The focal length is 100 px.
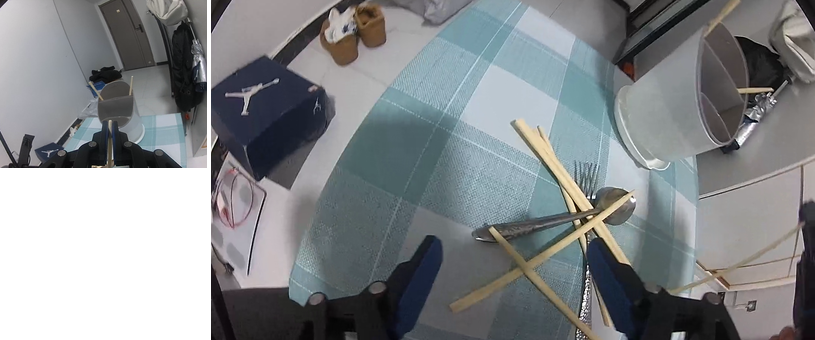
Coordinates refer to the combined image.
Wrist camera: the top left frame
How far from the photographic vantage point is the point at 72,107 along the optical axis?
1.220 metres

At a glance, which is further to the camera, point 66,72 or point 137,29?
point 137,29

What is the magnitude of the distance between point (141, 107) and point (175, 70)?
77.0 centimetres

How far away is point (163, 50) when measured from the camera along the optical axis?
6.545ft

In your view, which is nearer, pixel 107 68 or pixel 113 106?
pixel 113 106

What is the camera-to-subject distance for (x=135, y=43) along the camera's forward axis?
89.22 inches

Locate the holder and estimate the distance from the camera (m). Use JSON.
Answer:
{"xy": [115, 105], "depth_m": 0.279}

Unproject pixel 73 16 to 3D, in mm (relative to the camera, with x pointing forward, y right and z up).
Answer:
(1469, -562, 1248)

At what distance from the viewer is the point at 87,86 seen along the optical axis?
150.6 cm

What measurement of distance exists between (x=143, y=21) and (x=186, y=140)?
2415 millimetres

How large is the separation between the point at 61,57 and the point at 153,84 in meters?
1.408

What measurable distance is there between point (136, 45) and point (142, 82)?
3.661ft

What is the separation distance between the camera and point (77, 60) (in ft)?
4.733

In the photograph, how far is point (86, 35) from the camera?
172.1 centimetres

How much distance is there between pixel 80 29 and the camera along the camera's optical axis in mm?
1594

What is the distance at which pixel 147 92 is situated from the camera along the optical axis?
130.2cm

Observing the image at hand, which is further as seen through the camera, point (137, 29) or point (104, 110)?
point (137, 29)

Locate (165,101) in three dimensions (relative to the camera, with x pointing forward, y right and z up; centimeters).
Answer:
(97.4, 70.1, -18.2)
